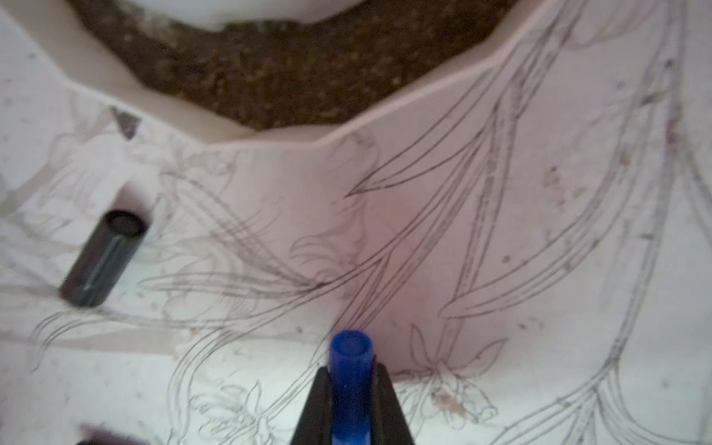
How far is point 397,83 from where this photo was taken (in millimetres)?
70

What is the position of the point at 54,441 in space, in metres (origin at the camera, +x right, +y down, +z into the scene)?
(-0.147, 0.100, 0.138)

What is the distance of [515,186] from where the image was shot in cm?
7.8

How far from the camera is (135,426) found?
0.414 feet

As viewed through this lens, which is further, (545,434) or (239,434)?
(239,434)

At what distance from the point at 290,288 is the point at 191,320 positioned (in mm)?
43

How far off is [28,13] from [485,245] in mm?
133

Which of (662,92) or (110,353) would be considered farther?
(110,353)

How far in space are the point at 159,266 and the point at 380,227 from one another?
0.081 m

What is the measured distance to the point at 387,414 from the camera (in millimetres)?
72

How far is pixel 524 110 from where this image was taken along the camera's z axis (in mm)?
73

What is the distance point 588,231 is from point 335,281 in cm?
7.2

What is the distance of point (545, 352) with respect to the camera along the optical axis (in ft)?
0.290

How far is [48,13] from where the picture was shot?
0.075 metres

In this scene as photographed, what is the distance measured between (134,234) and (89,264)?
0.68 inches

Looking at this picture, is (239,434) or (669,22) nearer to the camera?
(669,22)

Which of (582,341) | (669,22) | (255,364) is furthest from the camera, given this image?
(255,364)

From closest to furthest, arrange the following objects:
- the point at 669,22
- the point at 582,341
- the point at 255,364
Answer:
the point at 669,22
the point at 582,341
the point at 255,364

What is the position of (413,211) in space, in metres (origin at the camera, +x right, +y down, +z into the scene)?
(0.016, -0.003, 0.084)

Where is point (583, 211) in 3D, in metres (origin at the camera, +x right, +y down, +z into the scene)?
(0.059, -0.003, 0.077)

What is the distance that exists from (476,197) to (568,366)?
56mm

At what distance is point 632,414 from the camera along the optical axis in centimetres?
8.9

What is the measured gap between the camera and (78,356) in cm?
12.1
